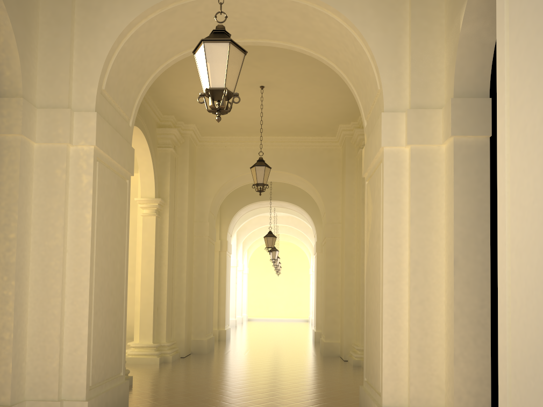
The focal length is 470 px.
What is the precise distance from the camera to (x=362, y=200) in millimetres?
12665

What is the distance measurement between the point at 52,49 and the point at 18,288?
9.83 ft

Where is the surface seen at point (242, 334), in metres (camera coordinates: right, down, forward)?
(-1.38, 6.11, 21.54)

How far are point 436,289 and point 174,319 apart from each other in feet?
29.9

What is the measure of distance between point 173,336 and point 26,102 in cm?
850

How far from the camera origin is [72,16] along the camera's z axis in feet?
20.8

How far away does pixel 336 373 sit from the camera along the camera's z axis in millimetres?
10315

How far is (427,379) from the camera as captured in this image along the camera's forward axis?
5.27m

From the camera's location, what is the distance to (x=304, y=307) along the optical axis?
3985 cm

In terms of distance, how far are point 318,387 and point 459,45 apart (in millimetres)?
6202

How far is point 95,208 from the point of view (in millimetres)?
6070

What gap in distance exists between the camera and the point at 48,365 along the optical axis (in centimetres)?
545

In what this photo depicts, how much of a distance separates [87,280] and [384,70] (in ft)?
14.7

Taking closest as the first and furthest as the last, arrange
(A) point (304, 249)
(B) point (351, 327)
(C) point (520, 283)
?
(C) point (520, 283) < (B) point (351, 327) < (A) point (304, 249)

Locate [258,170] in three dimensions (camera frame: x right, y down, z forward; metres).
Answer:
(-0.29, -0.72, 10.88)

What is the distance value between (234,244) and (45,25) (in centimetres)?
2201

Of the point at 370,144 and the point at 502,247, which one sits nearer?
the point at 502,247

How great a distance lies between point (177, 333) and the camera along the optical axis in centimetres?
1287

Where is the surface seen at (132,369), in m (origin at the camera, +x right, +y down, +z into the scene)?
(-3.23, 3.83, 10.47)

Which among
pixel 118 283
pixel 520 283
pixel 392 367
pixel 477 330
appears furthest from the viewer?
pixel 118 283

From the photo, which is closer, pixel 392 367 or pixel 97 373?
pixel 392 367

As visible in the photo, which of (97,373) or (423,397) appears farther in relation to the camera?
(97,373)

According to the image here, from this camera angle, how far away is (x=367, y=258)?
267 inches
